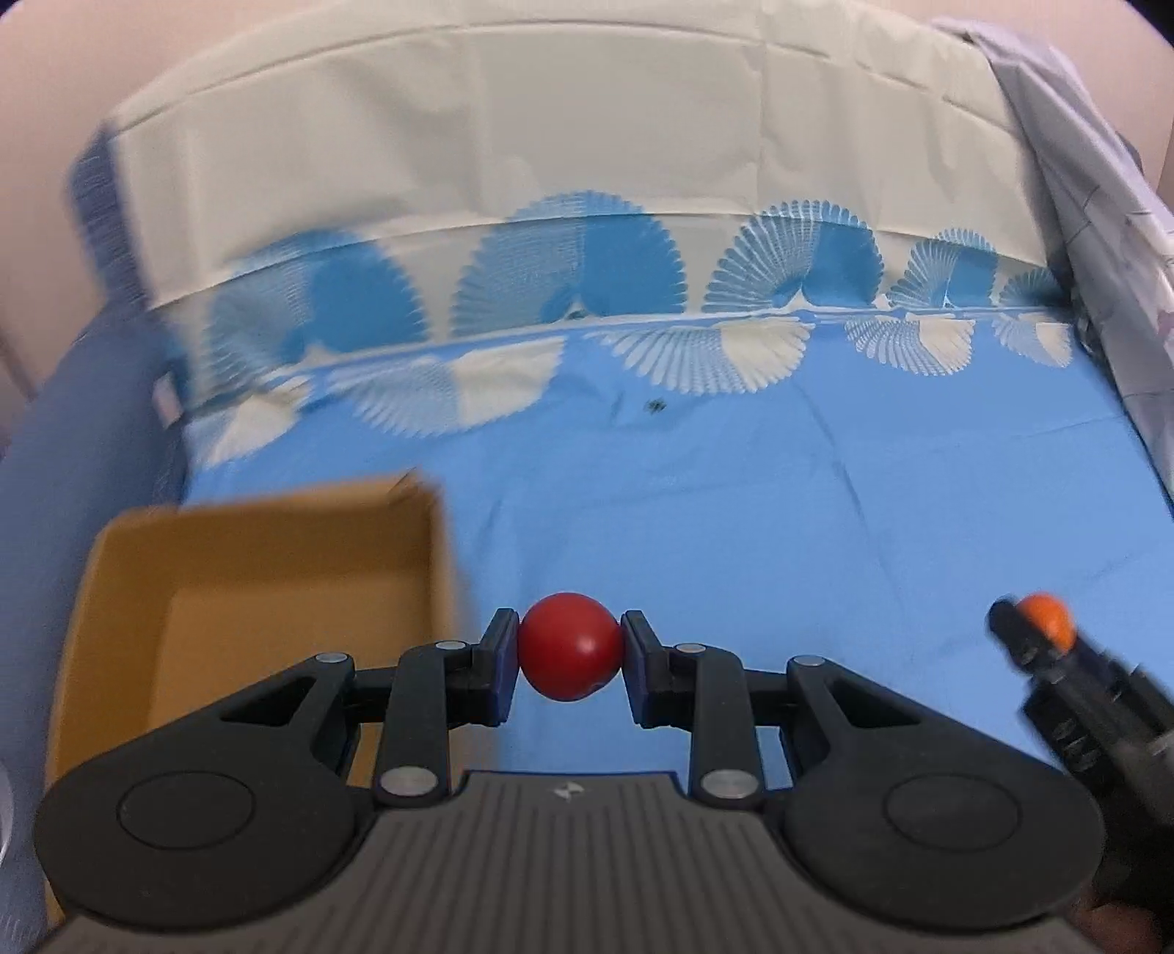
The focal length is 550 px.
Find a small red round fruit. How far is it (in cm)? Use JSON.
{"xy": [569, 637], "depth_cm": 12.8}
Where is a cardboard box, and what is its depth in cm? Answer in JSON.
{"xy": [197, 601], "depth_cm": 37.9}
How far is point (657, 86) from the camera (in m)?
0.457
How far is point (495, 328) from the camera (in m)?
0.600
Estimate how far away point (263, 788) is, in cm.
5.3
